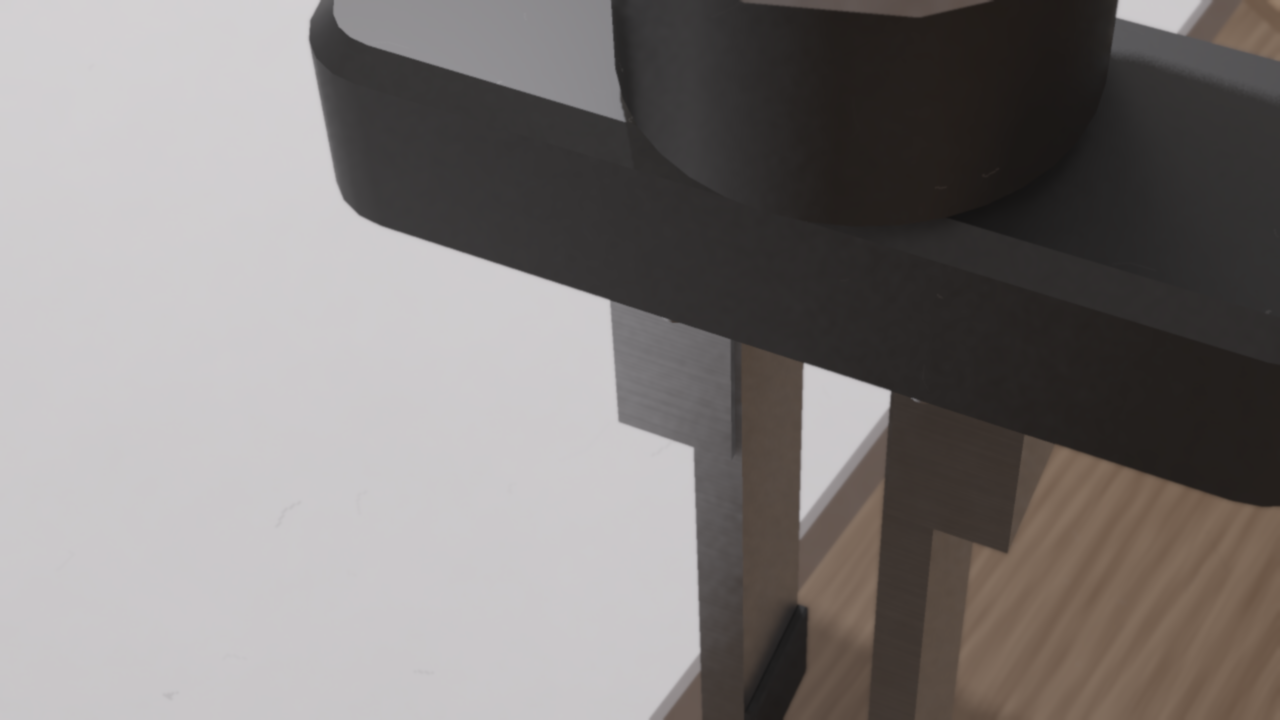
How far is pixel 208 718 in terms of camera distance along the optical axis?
51.4 cm

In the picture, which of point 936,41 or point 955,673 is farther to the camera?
point 955,673

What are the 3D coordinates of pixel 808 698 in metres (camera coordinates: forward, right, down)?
(1.500, 0.105, 0.211)

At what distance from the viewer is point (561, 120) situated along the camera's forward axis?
0.285 metres

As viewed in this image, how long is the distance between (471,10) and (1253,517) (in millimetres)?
1393

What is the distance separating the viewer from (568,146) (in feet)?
0.936

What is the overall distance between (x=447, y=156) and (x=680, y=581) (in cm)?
26.0

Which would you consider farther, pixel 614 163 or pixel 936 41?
pixel 614 163

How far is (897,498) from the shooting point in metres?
0.326

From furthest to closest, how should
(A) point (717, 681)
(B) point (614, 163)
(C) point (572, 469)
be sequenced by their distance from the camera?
(C) point (572, 469) → (A) point (717, 681) → (B) point (614, 163)

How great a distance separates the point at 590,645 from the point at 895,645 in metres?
0.183

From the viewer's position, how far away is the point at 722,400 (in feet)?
1.073

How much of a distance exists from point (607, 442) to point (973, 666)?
99.3 cm

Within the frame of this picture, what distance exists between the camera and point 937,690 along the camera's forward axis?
382 mm

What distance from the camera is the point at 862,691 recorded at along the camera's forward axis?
1.505 meters

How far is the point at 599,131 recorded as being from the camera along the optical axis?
28.4cm

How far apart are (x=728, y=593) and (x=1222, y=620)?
1251 millimetres

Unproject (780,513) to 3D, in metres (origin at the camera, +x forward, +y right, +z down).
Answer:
(0.370, 0.022, 0.024)

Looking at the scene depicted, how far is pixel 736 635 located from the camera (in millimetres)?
373

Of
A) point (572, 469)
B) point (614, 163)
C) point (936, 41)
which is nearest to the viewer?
point (936, 41)

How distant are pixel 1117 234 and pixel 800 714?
1246 millimetres

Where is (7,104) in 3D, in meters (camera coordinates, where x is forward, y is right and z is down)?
(0.633, -0.167, -0.067)

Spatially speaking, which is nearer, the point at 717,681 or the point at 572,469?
the point at 717,681
